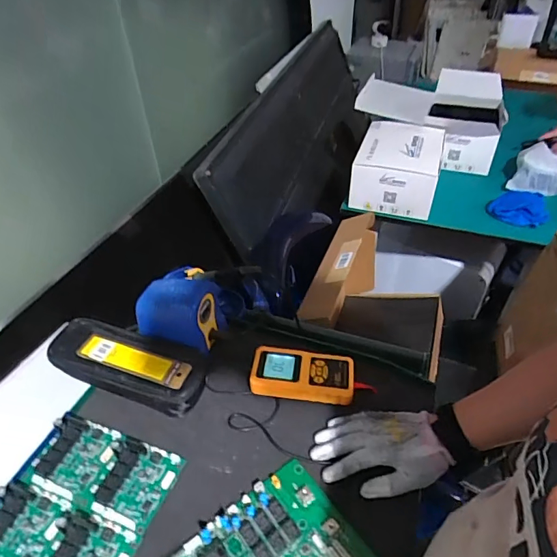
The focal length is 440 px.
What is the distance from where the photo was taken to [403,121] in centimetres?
118.5

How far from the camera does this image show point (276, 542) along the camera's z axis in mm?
465

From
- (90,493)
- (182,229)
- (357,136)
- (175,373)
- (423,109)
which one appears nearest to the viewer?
(90,493)

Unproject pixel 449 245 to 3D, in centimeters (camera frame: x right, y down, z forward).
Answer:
(48.8, -9.4, 124.9)

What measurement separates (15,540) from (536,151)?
1.290 m

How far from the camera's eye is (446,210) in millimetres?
1051

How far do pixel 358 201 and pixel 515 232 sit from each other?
37.8cm

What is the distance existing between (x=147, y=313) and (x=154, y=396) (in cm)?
11.7

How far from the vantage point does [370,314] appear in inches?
43.53

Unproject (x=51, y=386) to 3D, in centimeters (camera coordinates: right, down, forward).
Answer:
(-42.9, 20.3, 82.8)

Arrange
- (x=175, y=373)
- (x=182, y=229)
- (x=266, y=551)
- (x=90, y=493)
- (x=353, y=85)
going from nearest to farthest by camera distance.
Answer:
(x=266, y=551) → (x=90, y=493) → (x=175, y=373) → (x=182, y=229) → (x=353, y=85)

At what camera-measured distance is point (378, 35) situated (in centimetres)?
181.6

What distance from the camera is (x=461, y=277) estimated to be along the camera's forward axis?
4.061 ft

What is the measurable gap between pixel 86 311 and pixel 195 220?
67.8cm

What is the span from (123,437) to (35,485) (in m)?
0.110

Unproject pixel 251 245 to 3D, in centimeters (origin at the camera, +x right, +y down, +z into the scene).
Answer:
(-7.3, -8.9, 117.8)

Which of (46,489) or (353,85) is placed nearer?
(46,489)

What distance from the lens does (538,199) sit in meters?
1.053

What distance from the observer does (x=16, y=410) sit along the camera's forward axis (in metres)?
0.802

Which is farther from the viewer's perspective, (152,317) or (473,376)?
(473,376)

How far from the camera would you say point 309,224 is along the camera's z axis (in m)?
0.994

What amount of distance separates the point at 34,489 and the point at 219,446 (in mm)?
222

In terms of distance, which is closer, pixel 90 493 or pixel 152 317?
pixel 90 493
